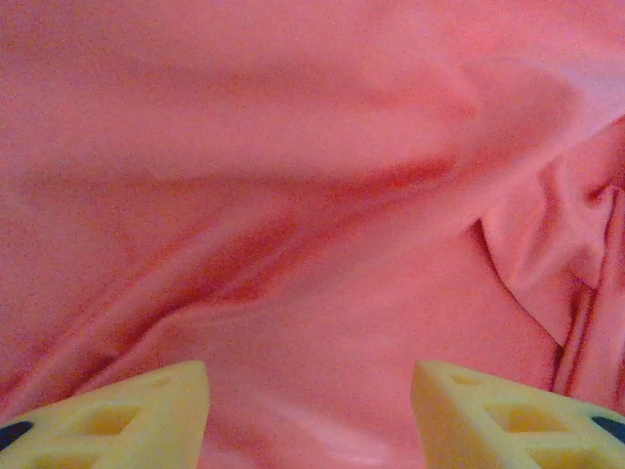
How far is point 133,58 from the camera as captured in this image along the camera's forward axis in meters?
0.083

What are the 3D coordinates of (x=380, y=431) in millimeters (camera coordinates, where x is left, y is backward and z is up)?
(-28, -143, -74)

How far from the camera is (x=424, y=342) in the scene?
143 mm

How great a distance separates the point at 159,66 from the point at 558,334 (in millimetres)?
197

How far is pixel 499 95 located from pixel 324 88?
0.069 metres

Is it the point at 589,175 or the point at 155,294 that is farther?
the point at 589,175

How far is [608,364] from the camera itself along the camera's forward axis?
0.601ft

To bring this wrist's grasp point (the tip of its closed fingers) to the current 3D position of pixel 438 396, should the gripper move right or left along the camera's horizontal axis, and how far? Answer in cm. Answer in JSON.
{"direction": "right", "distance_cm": 2.6}

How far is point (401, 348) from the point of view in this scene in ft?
0.454

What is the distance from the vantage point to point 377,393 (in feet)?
0.453

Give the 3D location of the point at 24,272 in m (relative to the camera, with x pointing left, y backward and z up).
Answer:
(0.062, -0.083, -0.008)

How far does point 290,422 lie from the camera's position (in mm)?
124

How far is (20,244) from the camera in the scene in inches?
3.20

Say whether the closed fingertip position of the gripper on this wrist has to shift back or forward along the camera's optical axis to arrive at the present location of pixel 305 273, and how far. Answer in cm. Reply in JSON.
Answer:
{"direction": "forward", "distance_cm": 2.1}

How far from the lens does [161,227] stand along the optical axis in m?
0.093

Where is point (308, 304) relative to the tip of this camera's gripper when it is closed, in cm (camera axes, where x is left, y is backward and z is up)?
(0.0, -2.4, 1.4)

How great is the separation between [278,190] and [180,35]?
0.043 metres

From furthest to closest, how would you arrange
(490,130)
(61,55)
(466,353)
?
(466,353)
(490,130)
(61,55)

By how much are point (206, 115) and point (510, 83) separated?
106mm

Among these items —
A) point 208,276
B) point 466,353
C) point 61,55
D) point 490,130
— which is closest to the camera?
point 61,55

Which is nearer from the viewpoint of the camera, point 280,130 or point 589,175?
point 280,130

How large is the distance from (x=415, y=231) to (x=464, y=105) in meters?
0.045

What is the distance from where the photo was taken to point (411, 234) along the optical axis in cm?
12.8

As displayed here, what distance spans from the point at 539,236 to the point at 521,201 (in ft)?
0.063

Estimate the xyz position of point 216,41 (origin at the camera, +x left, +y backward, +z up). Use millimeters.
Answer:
(21, -89, 46)

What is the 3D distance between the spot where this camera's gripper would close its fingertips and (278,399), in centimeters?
3.3
